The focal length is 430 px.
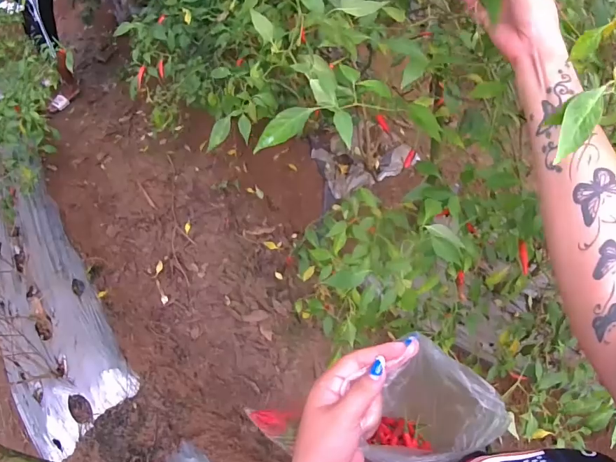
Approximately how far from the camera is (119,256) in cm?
176.2

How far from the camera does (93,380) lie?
131.3 cm

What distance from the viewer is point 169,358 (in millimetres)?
1460

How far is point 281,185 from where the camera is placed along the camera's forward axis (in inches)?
71.53

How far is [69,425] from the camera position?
4.029ft

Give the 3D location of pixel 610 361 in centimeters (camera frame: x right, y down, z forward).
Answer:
(19.6, 8.9, 22.3)

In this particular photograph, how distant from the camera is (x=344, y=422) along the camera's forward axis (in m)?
0.29

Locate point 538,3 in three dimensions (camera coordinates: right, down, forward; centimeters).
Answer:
(18.7, -20.6, 29.8)

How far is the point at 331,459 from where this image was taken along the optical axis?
0.29m

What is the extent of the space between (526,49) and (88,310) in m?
1.66

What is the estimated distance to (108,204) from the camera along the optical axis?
1.98 meters

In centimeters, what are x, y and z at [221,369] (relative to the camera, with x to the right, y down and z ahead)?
(-33.2, 48.4, 147.0)

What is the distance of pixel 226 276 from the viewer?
1702 mm
